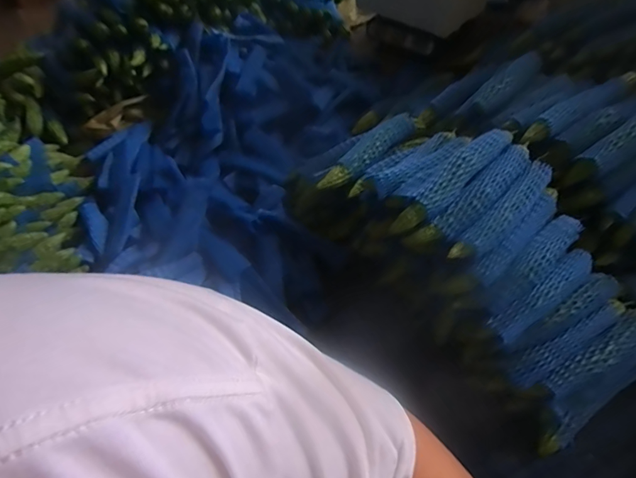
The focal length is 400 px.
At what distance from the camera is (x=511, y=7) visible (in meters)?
1.54

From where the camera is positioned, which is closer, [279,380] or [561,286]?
[279,380]

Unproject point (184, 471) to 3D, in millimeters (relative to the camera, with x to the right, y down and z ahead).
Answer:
(-43, 75, 129)

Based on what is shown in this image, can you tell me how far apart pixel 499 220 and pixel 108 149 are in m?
1.03

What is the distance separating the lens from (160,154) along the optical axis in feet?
3.69

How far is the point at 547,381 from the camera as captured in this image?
647 millimetres

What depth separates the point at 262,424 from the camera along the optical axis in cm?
16.0

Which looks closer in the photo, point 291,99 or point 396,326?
point 396,326

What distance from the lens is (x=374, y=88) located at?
122.8 cm

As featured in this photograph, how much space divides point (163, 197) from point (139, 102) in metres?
0.45

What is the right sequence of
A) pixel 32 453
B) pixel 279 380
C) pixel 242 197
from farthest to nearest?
pixel 242 197, pixel 279 380, pixel 32 453

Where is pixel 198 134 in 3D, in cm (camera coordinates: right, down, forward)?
(-32.6, -28.5, 109.2)

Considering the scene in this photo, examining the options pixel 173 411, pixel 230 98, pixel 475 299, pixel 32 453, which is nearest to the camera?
pixel 32 453

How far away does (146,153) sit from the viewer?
112.3 cm

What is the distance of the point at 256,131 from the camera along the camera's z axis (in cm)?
110.1

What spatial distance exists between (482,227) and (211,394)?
2.015ft

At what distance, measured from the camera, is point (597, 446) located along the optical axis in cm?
68.2

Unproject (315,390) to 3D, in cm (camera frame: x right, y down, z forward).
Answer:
(-0.1, 7.5, 19.9)

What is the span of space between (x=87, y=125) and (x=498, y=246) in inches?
45.24

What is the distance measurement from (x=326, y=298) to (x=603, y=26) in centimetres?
97.7

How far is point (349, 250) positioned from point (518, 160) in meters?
0.38

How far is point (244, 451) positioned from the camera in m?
0.15

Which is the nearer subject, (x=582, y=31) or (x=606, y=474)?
(x=606, y=474)
